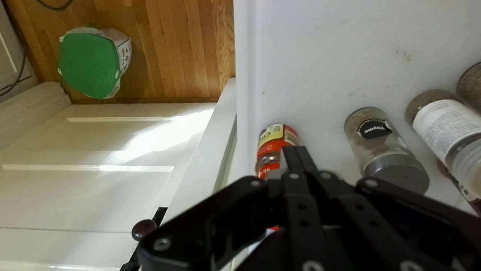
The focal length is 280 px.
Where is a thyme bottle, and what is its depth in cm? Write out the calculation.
Location: (376, 139)
Opposite edges: (360, 173), (404, 141)
Size in pixels = sqrt((404 - 360)^2 + (173 - 141)^2) = 54 px
True size ≈ 4.3 cm
Distance from the camera = focal length * true size / size in pixels = 280 * 4.3 / 54 = 22.3 cm
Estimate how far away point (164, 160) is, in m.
0.958
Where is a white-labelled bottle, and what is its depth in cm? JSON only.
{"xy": [449, 124], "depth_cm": 21.7}
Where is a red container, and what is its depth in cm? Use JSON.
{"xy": [271, 144], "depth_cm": 26.0}
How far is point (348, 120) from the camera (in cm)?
27.8
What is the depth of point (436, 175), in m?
0.309
